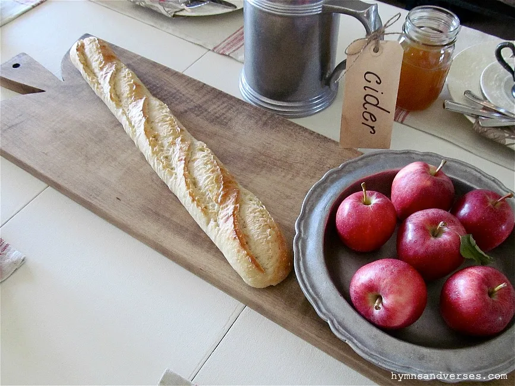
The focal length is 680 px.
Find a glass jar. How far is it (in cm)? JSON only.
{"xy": [425, 55], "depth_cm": 81.7}
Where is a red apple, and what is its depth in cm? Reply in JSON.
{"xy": [388, 293], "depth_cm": 62.9}
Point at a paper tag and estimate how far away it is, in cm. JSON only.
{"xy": [370, 94], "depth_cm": 77.7}
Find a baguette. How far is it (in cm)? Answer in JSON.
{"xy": [189, 168], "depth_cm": 77.5}
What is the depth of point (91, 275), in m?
0.730
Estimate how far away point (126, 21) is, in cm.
106.5
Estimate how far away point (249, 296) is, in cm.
69.9
